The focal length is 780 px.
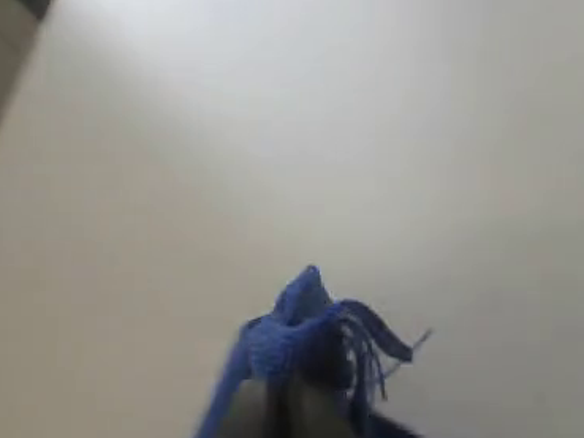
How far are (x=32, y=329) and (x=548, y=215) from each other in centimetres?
31.5

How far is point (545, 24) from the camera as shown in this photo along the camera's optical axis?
0.413 m

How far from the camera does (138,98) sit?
1.820 feet

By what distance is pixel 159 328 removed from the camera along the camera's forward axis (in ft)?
1.428

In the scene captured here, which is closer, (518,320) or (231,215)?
(518,320)

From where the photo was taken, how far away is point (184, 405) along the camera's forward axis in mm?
399

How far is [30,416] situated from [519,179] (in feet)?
0.989

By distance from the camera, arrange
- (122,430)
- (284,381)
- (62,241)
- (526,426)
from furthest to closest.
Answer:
(62,241) > (122,430) > (526,426) > (284,381)

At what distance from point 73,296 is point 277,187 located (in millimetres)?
150

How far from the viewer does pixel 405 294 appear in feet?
1.217

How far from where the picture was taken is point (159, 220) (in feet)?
1.573

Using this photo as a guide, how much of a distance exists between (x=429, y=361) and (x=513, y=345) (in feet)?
0.121

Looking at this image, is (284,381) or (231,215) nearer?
(284,381)

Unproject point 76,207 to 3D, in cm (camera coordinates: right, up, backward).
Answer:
(-14.6, 0.8, -52.6)

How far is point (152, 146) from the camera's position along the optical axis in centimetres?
51.9

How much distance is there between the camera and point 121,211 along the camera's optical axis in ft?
1.645

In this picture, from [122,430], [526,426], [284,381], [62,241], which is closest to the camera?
[284,381]

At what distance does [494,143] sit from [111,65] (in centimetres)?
32.3

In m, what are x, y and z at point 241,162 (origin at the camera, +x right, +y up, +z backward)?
(-0.031, 0.034, -0.468)

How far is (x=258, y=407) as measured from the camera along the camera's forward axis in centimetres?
10.3

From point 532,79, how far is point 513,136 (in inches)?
1.36

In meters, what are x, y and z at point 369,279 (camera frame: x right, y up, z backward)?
(0.038, -0.030, -0.385)

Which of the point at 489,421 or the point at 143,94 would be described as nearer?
the point at 489,421
